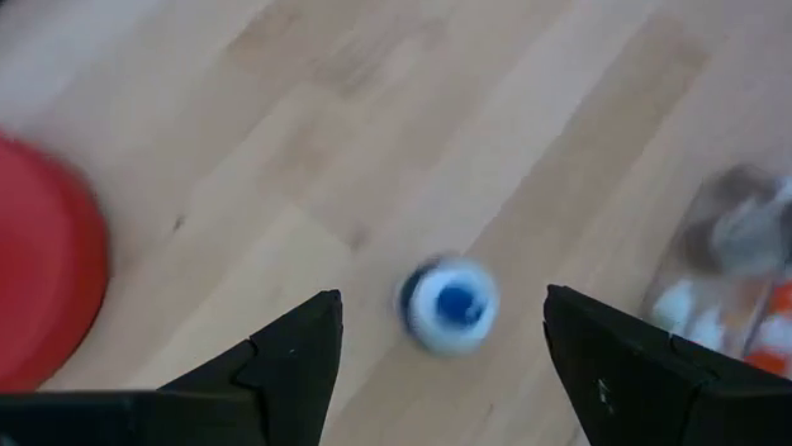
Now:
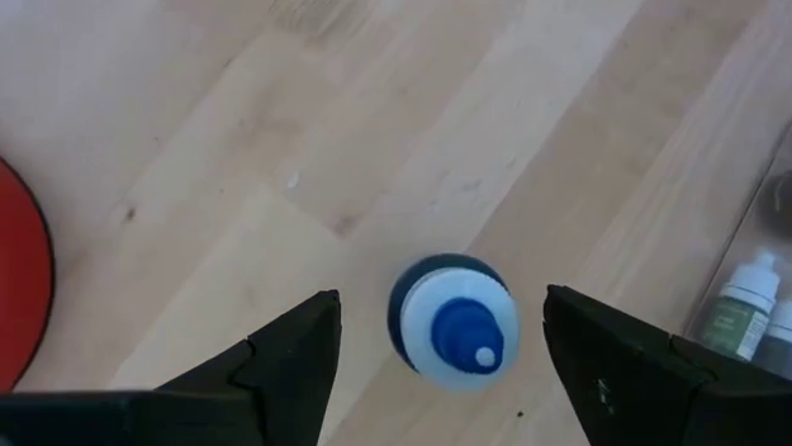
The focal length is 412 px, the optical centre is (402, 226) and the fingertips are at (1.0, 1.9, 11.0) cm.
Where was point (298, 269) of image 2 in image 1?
[317, 275]
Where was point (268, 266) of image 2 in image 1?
[291, 272]
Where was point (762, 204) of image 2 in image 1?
[683, 243]
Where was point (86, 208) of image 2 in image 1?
[142, 218]
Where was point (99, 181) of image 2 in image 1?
[155, 197]
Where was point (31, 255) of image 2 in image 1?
[94, 255]
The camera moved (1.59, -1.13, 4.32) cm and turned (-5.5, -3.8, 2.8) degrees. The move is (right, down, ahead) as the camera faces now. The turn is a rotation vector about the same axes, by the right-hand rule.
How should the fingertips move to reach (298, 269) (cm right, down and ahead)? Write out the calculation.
Match in image 1: (317, 275)
Lens distortion: small
With the camera's turn undone = (317, 275) rotated by (5.5, 3.8, -2.8) degrees = (347, 238)
Shift in x = 347 − 298 = 49 px
Pixels from centre = 347 − 402 = -55 px
Depth = (focal length × move right − pixels from centre × move ahead) ÷ shift = (412 × 1.59 − (-55) × 4.32) ÷ 49 = (655.08 − (-237.6)) ÷ 49 = 892.68 ÷ 49 = 18.2 cm
Right of the camera = (x − centre x) × depth ÷ focal length = (298 − 402) × 18.2 ÷ 412 = -4.6 cm
Down from the camera = (y − centre y) × depth ÷ focal length = (269 − 226) × 18.2 ÷ 412 = 1.9 cm
Offset = (right, down, depth) − fingertips = (-4.6, 1.9, 18.2) − (1.0, 1.9, 11.0) = (-5.6, 0.0, 7.2) cm
If I closed now, would that point be between the fingertips? no
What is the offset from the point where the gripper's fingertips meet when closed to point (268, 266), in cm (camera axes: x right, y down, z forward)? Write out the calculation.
Match in image 1: (291, 272)
Lens distortion: small
With the camera's turn undone = (291, 272) rotated by (5.5, 3.8, -2.8) degrees = (322, 236)
Shift in x = 322 − 268 = 54 px
Pixels from centre = 322 − 402 = -80 px
Depth = (focal length × move right − pixels from centre × move ahead) ÷ shift = (412 × 1.59 − (-80) × 4.32) ÷ 54 = (655.08 − (-345.6)) ÷ 54 = 1000.68 ÷ 54 = 18.5 cm
Right of the camera = (x − centre x) × depth ÷ focal length = (268 − 402) × 18.5 ÷ 412 = -6.0 cm
Down from the camera = (y − centre y) × depth ÷ focal length = (266 − 226) × 18.5 ÷ 412 = 1.8 cm
Offset = (right, down, depth) − fingertips = (-6.0, 1.8, 18.5) − (1.0, 1.9, 11.0) = (-7.0, -0.1, 7.5) cm
If I closed now, would that point be between the fingertips? no
